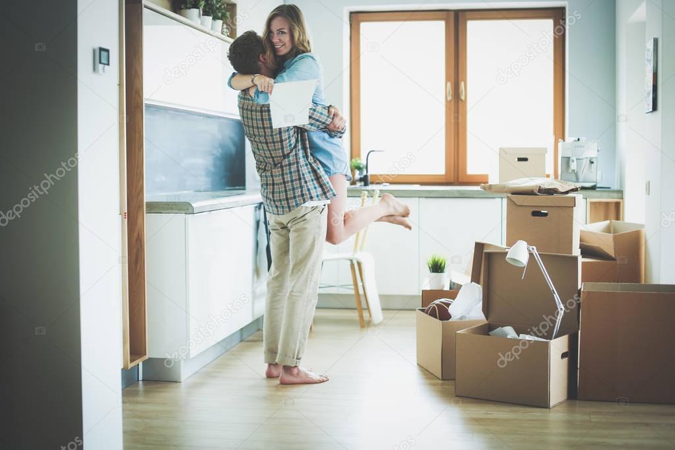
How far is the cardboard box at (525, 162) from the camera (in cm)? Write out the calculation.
Endpoints: (498, 164), (546, 164)
Actual span ≈ 28.8 cm
Span in pixels = 546 − 498 = 48 px
Focal length ≈ 710 px
Depth = focal length × actual span / span in pixels = 710 × 28.8 / 48 = 426.0 cm
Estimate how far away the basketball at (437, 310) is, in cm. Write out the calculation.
Endpoints: (423, 308), (449, 308)
Actual span ≈ 12.5 cm
Span in pixels = 449 − 423 = 26 px
Depth = focal length × actual span / span in pixels = 710 × 12.5 / 26 = 341.3 cm
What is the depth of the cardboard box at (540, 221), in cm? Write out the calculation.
Endpoints: (505, 223), (584, 223)
Actual span ≈ 35.7 cm
Span in pixels = 584 − 505 = 79 px
Depth = focal length × actual span / span in pixels = 710 × 35.7 / 79 = 320.8 cm
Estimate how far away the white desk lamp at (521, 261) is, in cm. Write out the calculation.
Endpoints: (514, 243), (560, 325)
Actual span ≈ 34.4 cm
Span in pixels = √((560 − 514)² + (325 − 243)²) = 94 px
Depth = focal length × actual span / span in pixels = 710 × 34.4 / 94 = 259.8 cm
